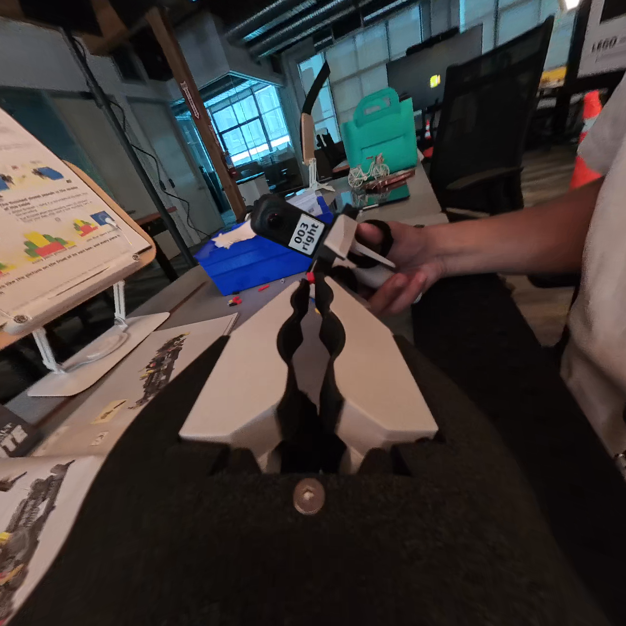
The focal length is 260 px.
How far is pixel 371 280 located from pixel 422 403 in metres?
0.195

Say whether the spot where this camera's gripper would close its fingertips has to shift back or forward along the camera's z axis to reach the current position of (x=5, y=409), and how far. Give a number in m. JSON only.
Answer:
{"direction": "forward", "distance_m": 0.165}

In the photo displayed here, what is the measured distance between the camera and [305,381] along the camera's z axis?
11.31 inches

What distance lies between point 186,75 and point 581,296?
4.987 metres

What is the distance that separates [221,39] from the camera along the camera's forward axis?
431.2 centimetres

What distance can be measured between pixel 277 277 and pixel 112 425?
0.359 meters

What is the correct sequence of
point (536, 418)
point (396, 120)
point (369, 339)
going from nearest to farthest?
point (369, 339), point (536, 418), point (396, 120)

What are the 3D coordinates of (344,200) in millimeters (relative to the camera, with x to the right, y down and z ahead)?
(129, -467, 1086)

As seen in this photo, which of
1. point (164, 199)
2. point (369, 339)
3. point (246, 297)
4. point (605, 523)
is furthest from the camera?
point (164, 199)

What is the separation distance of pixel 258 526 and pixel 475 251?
330mm

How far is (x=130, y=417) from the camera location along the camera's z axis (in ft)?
1.048

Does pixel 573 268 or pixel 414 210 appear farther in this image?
pixel 414 210

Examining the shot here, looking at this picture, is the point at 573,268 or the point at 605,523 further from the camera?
the point at 573,268

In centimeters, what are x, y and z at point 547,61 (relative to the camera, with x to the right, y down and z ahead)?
(384.9, -412.7, 430.3)

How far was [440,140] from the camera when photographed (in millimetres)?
1202

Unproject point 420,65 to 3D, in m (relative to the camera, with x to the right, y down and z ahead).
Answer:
(1.972, -4.540, 4.821)

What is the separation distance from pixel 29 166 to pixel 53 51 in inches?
194.85

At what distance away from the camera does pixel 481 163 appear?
1.018m

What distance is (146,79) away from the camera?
4446 mm

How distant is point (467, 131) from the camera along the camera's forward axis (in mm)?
1064

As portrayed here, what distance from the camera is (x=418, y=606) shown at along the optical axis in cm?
3.8

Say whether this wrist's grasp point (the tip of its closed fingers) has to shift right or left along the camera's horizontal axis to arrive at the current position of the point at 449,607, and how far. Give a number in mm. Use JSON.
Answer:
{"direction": "right", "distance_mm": 20}

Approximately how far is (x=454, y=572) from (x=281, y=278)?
537mm

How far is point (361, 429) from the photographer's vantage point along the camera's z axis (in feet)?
0.220

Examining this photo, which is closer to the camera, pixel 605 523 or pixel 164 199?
pixel 605 523

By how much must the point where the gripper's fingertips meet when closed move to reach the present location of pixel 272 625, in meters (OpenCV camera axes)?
(-0.006, 0.058, -0.116)

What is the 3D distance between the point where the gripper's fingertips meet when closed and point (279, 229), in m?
0.164
